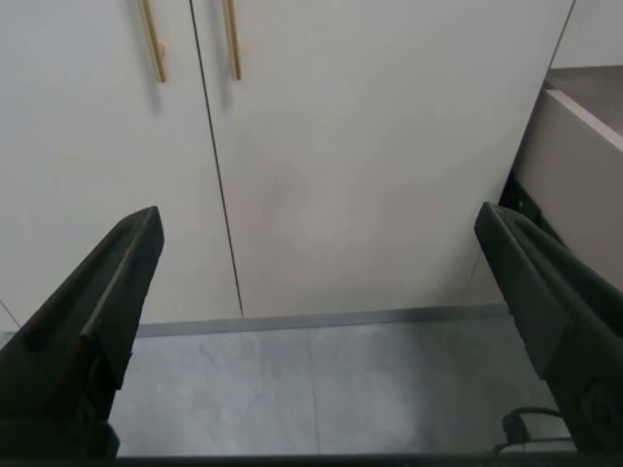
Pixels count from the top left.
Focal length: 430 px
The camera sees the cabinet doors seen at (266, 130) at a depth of 53 cm.
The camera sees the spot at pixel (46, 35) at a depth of 42 cm.
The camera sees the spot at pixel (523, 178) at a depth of 63 cm.
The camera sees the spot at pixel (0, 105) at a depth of 46 cm.
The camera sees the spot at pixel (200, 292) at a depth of 72 cm.
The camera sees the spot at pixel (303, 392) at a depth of 79 cm.
